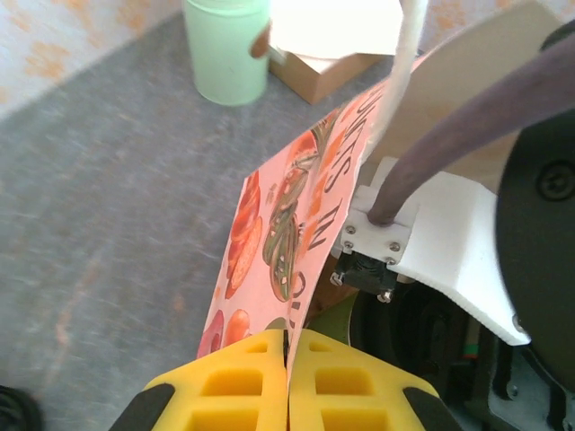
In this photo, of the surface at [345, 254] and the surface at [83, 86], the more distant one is the surface at [83, 86].
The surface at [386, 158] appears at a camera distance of 14.6 centimeters.
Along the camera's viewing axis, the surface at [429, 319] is 19.1 centimeters out.
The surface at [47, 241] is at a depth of 38.5 centimeters.
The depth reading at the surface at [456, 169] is 13.8 centimeters.
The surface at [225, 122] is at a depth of 48.5 centimeters.
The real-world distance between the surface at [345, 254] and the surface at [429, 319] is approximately 9.0 centimeters.
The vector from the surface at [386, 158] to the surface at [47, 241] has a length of 38.9 centimeters.
